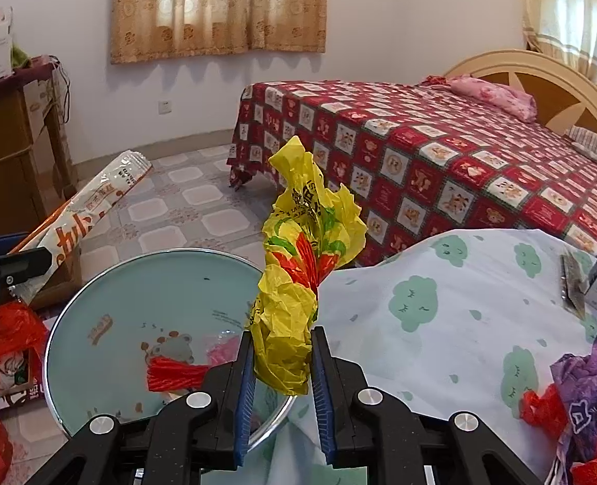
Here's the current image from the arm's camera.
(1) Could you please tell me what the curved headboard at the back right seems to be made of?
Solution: Wood
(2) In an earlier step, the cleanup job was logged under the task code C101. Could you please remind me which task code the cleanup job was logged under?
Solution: C101
(3) Which is at a greater distance from the camera, the point at 145,196 or the crumpled yellow plastic bag at 301,272?
Solution: Between the point at 145,196 and the crumpled yellow plastic bag at 301,272, the object deeper in the scene is the point at 145,196.
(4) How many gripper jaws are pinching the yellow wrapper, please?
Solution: Two
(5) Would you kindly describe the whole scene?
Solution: A gripper is holding up a crumpled yellow wrapper with red and green markings in a bedroom. A pale green basin with a few items inside is on the left, and a white cloth with green cloud shapes covers a surface on the right. Behind them are a bed with a red patterned cover, a tiled floor and patterned curtains.
(6) Depth to the point at 212,132, please.
Solution: Relative to the camera, the point at 212,132 sits at a depth of 215.1 centimeters.
